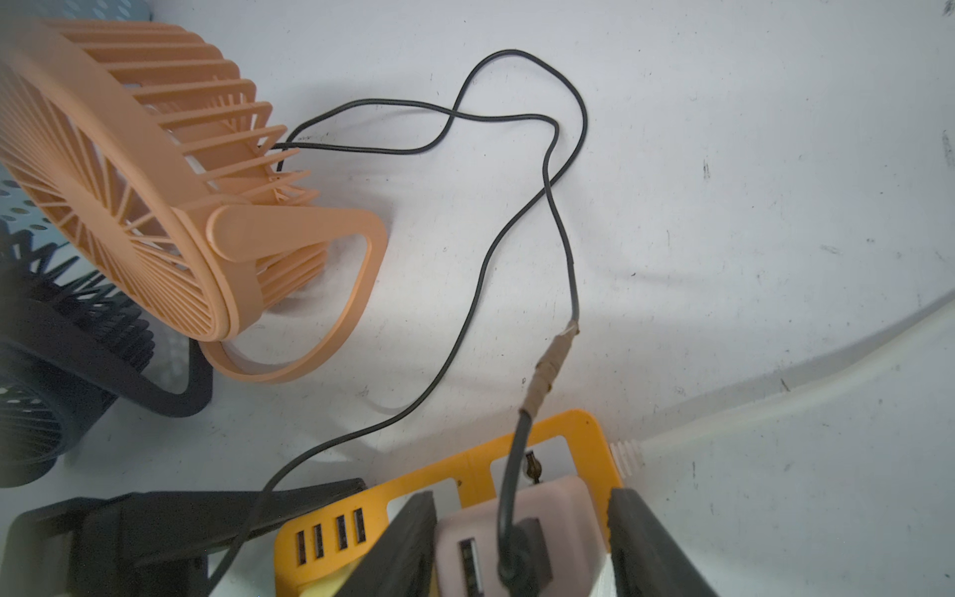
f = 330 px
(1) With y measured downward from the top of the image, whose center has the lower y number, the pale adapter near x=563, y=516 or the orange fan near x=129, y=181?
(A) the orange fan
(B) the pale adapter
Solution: A
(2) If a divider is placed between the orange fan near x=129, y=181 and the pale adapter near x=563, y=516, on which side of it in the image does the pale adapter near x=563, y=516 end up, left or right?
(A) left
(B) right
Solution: B
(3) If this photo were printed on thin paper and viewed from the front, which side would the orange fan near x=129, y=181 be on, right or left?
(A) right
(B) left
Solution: B
